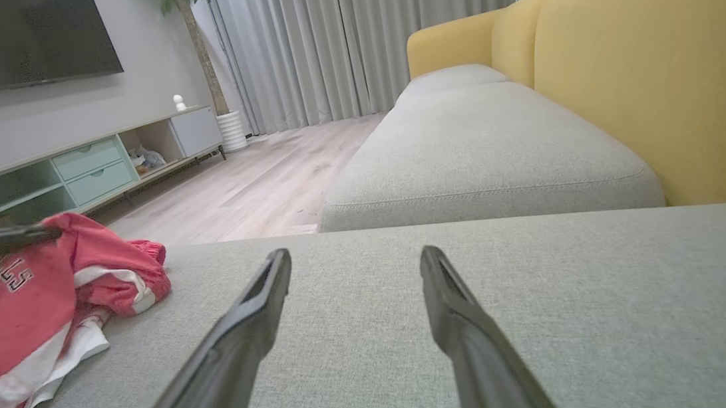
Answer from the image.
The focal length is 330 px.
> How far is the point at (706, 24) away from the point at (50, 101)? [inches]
112.3 inches
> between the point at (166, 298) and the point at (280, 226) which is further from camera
the point at (280, 226)
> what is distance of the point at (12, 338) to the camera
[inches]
8.9 inches
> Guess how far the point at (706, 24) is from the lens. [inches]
17.4 inches
